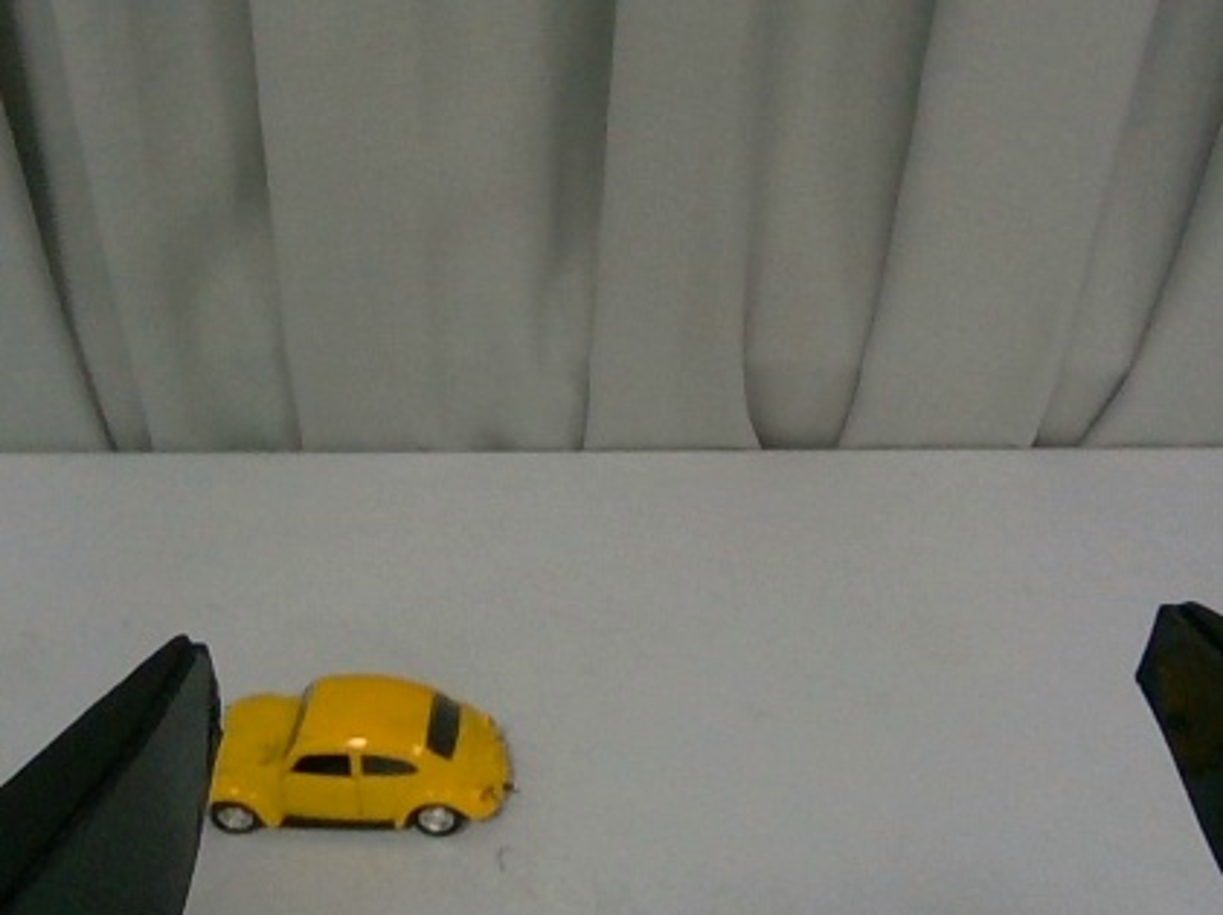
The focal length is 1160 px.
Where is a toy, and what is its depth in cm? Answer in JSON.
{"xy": [367, 750], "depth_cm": 35.2}
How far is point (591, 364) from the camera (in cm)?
51.8
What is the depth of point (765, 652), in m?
0.475
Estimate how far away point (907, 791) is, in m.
0.411
